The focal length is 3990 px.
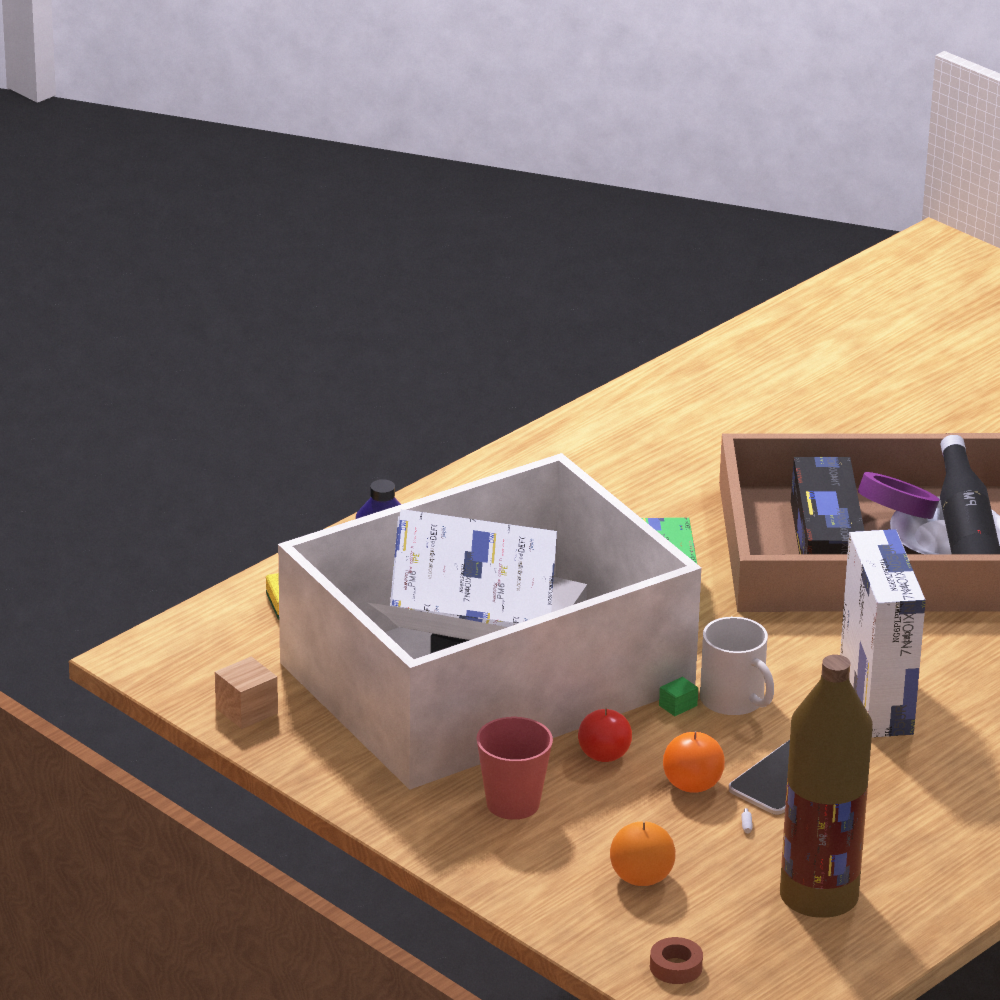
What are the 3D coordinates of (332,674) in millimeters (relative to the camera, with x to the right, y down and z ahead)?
(-197, 205, 4676)

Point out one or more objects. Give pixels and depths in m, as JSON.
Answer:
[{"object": "bottle", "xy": [966, 504], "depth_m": 4.960}, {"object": "book", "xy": [472, 568], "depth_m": 4.680}]

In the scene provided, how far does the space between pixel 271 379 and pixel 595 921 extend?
245.4 cm

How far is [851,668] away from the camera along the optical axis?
474.3cm

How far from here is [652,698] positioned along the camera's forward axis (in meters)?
4.74

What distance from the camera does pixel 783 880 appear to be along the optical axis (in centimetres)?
440.6

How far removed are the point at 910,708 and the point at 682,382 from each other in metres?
0.85

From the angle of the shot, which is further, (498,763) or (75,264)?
(75,264)

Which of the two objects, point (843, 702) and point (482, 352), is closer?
point (843, 702)

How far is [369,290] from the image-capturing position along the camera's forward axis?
22.827 ft

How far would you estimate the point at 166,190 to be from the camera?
7.26 m

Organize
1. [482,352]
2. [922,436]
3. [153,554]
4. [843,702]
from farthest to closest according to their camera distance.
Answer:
[482,352], [153,554], [922,436], [843,702]

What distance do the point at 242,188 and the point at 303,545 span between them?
2.65 metres

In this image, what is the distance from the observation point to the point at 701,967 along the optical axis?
4304 millimetres

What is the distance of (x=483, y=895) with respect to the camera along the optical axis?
14.495 feet

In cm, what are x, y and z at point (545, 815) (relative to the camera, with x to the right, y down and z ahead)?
(5.2, 36.0, 454.5)

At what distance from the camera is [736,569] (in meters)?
4.92

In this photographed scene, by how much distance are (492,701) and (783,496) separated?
69.7 centimetres
